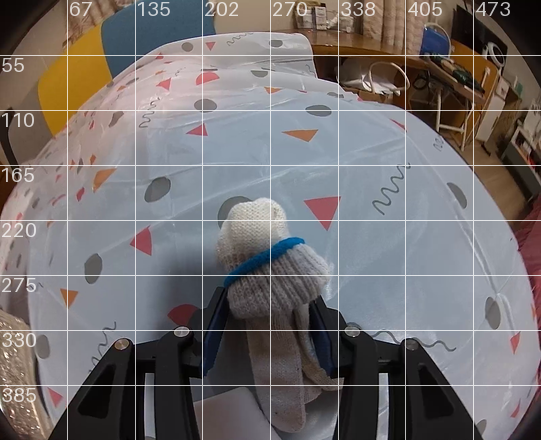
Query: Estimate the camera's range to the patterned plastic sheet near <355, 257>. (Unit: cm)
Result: Estimated at 12.7 centimetres.
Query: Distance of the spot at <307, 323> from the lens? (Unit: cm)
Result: Maybe 8.7 centimetres.
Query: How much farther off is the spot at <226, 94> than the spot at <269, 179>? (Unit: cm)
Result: The spot at <226, 94> is farther by 8.0 centimetres.
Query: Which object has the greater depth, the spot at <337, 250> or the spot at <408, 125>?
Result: That's the spot at <408, 125>.
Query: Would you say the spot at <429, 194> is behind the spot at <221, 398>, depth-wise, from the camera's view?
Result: Yes
